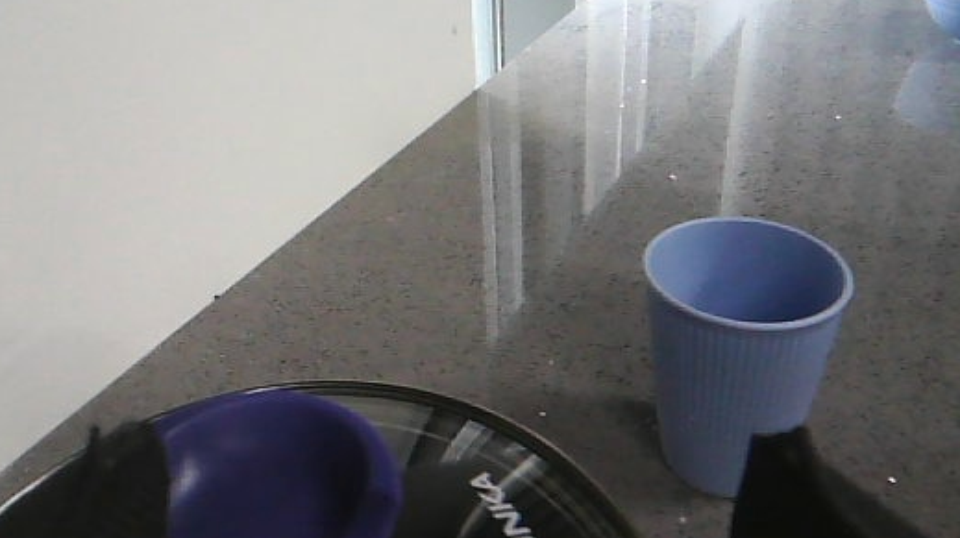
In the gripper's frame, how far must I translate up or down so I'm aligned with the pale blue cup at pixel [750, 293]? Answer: 4.0 inches down
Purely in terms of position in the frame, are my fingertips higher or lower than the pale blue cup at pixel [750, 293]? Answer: Lower
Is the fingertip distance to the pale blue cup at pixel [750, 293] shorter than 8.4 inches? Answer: No
